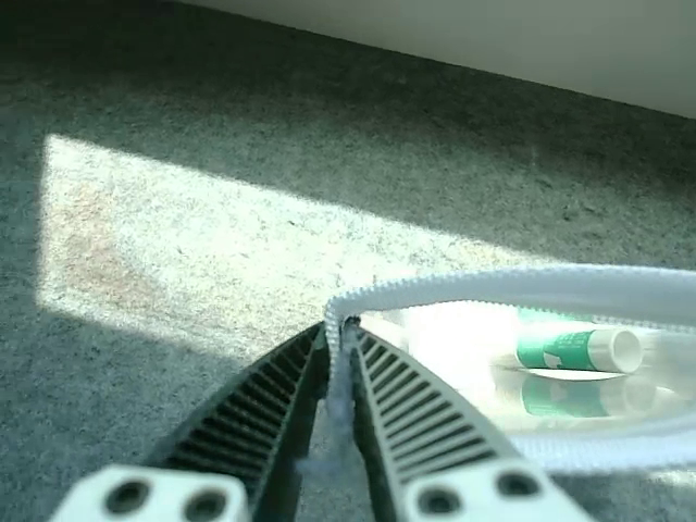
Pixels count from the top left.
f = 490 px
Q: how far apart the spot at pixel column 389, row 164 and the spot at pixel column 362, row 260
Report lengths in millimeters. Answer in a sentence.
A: A straight line from the spot at pixel column 389, row 164 to the spot at pixel column 362, row 260 would be 84 mm long.
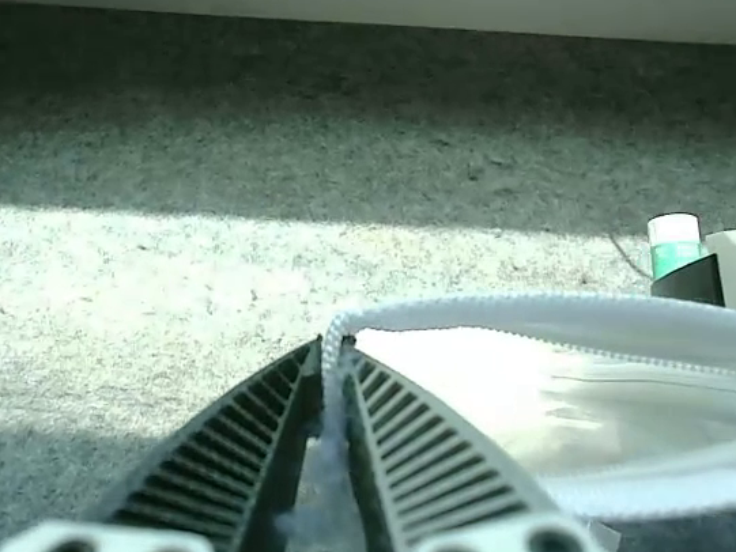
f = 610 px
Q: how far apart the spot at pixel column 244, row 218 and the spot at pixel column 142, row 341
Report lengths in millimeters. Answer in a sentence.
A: A straight line from the spot at pixel column 244, row 218 to the spot at pixel column 142, row 341 would be 86 mm long.
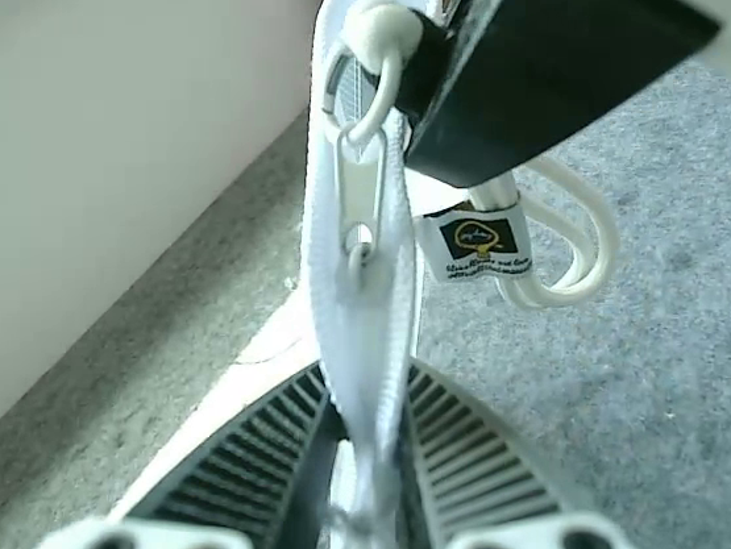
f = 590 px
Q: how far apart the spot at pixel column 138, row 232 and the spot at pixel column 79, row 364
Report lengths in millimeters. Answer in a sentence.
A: A straight line from the spot at pixel column 138, row 232 to the spot at pixel column 79, row 364 would be 121 mm long.
